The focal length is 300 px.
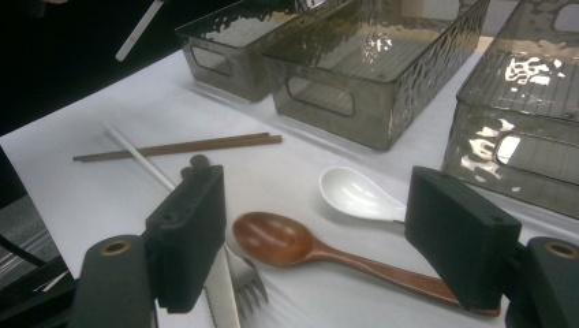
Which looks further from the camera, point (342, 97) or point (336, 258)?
point (342, 97)

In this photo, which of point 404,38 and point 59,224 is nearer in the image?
point 59,224

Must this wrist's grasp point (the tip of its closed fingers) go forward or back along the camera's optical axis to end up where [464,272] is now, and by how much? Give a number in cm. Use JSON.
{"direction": "back", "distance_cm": 3.9}

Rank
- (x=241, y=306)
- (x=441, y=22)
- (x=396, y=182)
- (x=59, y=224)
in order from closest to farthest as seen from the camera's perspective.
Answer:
(x=241, y=306), (x=396, y=182), (x=59, y=224), (x=441, y=22)

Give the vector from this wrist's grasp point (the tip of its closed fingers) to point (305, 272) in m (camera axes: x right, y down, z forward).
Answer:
(0.003, 0.072, 0.104)

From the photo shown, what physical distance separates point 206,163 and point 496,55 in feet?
1.048

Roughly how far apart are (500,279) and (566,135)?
0.167 m

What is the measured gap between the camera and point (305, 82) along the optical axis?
0.299 meters

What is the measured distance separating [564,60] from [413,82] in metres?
0.233

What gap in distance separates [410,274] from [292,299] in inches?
3.17

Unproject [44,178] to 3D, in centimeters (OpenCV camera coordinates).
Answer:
(-29.1, 1.7, 35.0)

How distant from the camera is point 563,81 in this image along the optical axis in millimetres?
326

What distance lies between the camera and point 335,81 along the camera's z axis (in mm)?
269

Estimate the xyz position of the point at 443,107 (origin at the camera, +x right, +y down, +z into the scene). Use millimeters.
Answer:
(169, -62, 325)

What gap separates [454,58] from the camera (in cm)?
33.7

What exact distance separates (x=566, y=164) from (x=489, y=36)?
33.1cm

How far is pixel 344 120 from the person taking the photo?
29.5 cm

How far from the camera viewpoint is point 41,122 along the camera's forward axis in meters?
0.453

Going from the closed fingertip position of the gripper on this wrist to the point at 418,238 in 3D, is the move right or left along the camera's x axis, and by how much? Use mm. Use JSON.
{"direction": "right", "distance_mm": 32}

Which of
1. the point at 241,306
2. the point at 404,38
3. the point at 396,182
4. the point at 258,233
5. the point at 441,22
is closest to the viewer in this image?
the point at 241,306

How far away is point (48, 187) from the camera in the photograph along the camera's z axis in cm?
33.5

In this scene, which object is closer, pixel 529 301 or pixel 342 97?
pixel 529 301

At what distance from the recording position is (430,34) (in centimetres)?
43.3

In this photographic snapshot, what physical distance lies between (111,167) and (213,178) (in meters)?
0.316

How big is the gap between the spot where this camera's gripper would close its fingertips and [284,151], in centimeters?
20.5

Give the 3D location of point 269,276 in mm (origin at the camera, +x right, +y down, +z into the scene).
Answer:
(-14, 83, 218)

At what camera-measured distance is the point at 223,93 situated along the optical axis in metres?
0.426
